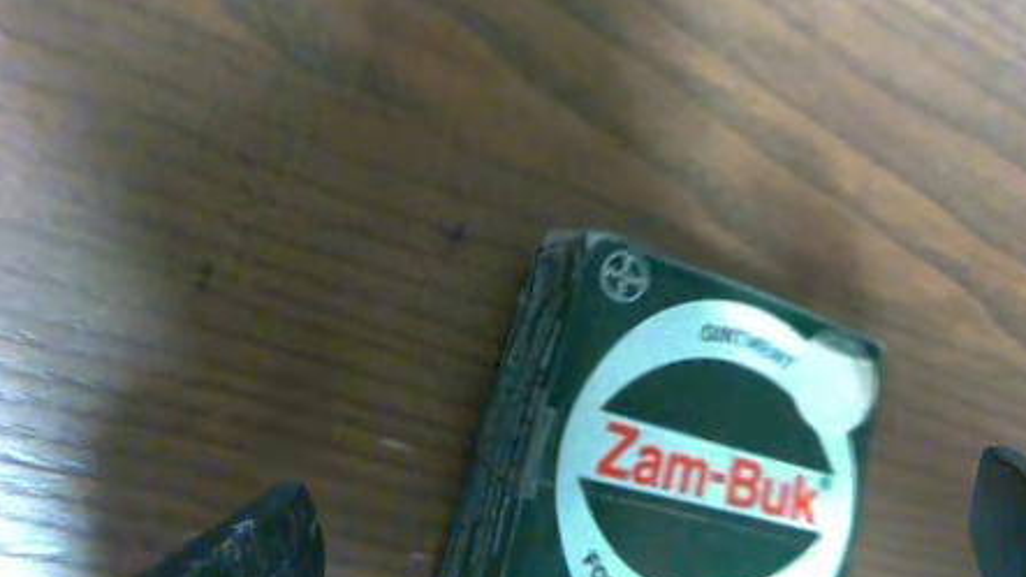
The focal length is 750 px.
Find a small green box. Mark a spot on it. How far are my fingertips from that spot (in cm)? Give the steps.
Where the fingertips would meet: at (619, 537), depth ≈ 9.5 cm
Small green box: at (645, 564), depth ≈ 10.8 cm
Forward = object depth - fingertip depth = 10.8 - 9.5 = 1.3 cm
Right of the fingertips ≈ 0.4 cm
Down from the fingertips ≈ 0.9 cm
Straight-line distance = √(forward² + right² + down²) = √(1.3² + 0.4² + 0.9²) = 1.6 cm
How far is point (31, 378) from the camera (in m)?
0.10
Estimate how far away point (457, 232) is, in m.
0.13
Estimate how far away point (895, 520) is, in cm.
16.2
